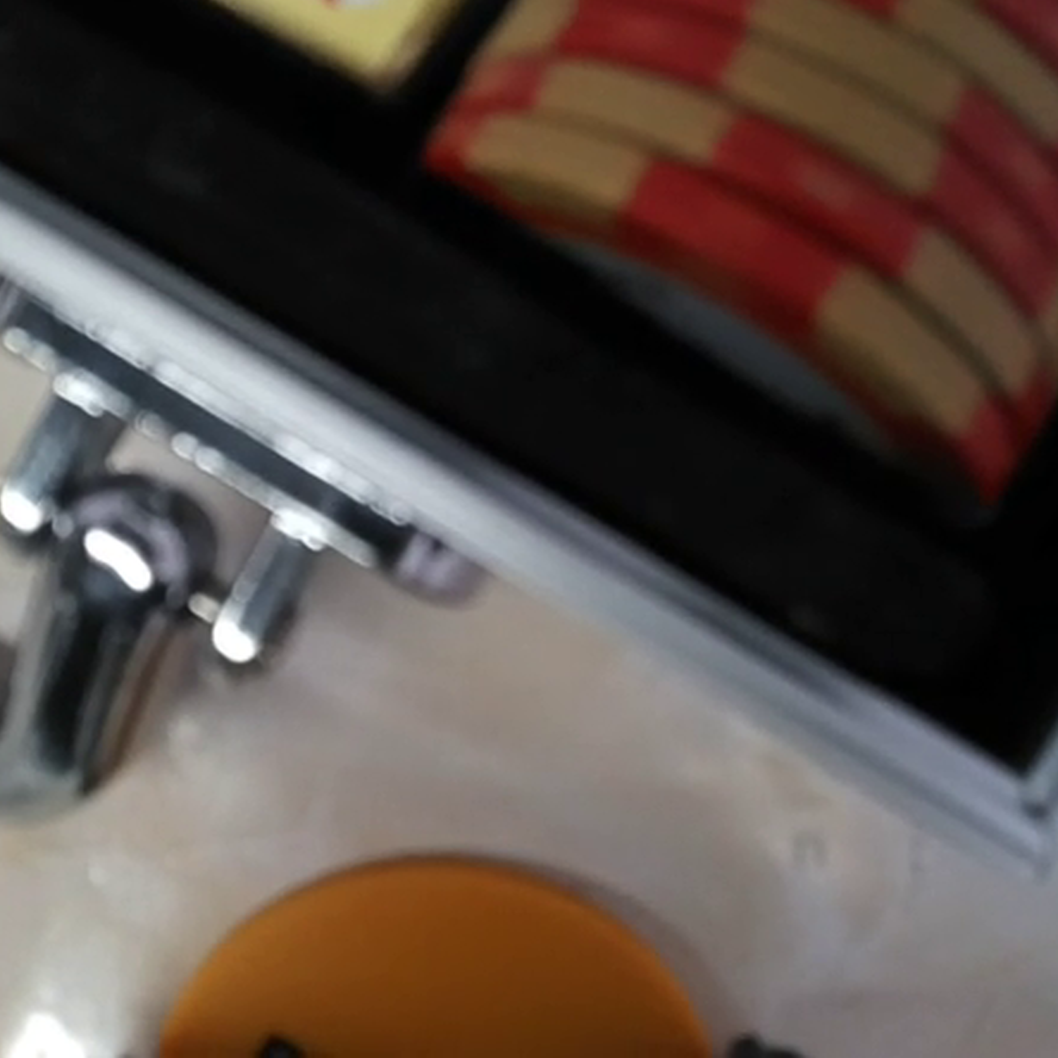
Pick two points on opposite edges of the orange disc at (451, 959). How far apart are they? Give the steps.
Physical size: about 3.6 cm
Endpoints: (210, 959), (661, 959)
Size in the image = 661 - 210 = 451 px
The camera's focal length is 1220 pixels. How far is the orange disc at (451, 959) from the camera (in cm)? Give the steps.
Depth = focal length * physical size / size in the image = 1220 * 3.6 / 451 = 9.7 cm
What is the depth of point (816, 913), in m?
0.096
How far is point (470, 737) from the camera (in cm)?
9.7
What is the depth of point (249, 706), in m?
0.097
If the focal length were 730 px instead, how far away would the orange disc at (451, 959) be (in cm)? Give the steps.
Depth = focal length * physical size / size in the image = 730 * 3.6 / 451 = 5.8 cm
